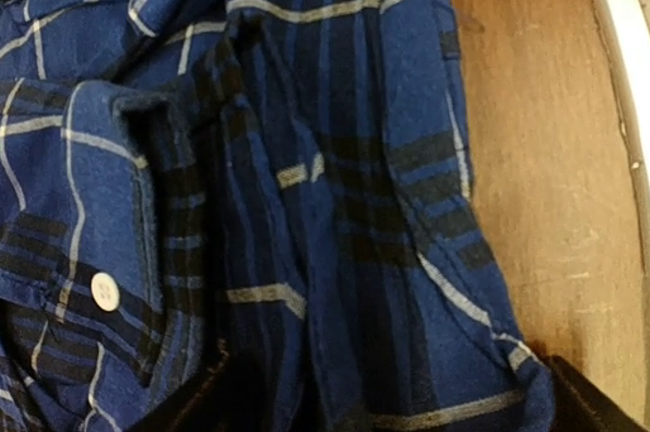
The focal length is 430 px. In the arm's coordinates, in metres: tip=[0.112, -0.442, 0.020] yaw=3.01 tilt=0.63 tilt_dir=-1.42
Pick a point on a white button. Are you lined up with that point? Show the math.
White button: pixel (103, 284)
Spot straight below the gripper: (389, 382)
Offset right in the picture ≈ -0.086 m
Offset up in the picture ≈ 0.017 m
Picture right, in the arm's axes = (cos(yaw), sin(yaw)) = (cos(3.01), sin(3.01)) = (-0.991, 0.131)
Picture up, in the arm's axes = (-sin(yaw), cos(yaw)) = (-0.131, -0.991)
Move = offset right × picture right + offset up × picture up = -0.086 × (-0.991, 0.131) + 0.017 × (-0.131, -0.991) = (0.083, -0.028) m
New position = tip + move = (0.112, -0.442) + (0.083, -0.028) = (0.195, -0.470) m
Length of the move = √(0.083² + (-0.028)²) = 0.088 m
Lined up (within 0.02 m)? 0.088 ≥ 0.02, so no
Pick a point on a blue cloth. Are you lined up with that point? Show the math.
Blue cloth: pixel (218, 92)
Spot straight below the gripper: (389, 382)
Offset right in the picture ≈ -0.040 m
Offset up in the picture ≈ 0.069 m
Picture right, in the arm's axes = (cos(yaw), sin(yaw)) = (cos(3.01), sin(3.01)) = (-0.991, 0.131)
Picture up, in the arm's axes = (-sin(yaw), cos(yaw)) = (-0.131, -0.991)
Move = offset right × picture right + offset up × picture up = -0.040 × (-0.991, 0.131) + 0.069 × (-0.131, -0.991) = (0.031, -0.074) m
New position = tip + move = (0.112, -0.442) + (0.031, -0.074) = (0.143, -0.516) m
Length of the move = √(0.031² + (-0.074)²) = 0.080 m
Lined up (within 0.02 m)? 0.080 ≥ 0.02, so no
